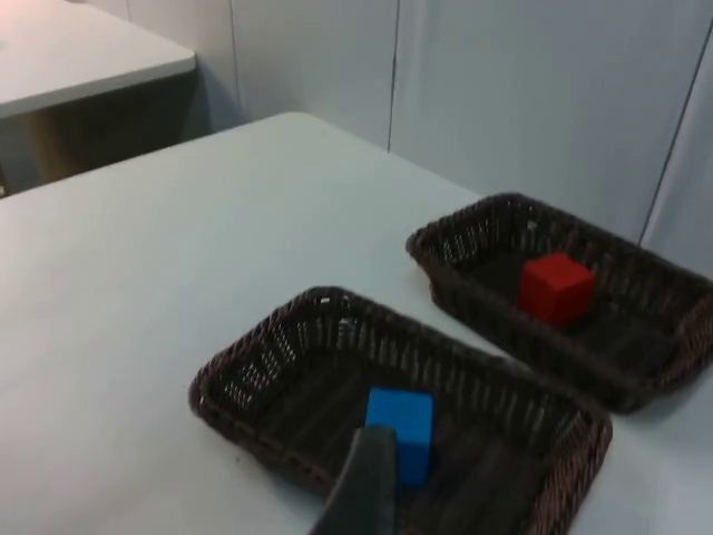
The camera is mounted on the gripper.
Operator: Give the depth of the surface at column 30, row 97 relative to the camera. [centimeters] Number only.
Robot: 113.6
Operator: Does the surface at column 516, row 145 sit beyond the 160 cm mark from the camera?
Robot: Nope
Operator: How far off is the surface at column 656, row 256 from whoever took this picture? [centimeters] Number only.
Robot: 68.3
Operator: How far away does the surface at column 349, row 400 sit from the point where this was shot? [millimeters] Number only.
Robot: 589
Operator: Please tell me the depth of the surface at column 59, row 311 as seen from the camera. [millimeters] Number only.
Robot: 697
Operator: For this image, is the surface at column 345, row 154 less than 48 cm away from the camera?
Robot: Nope
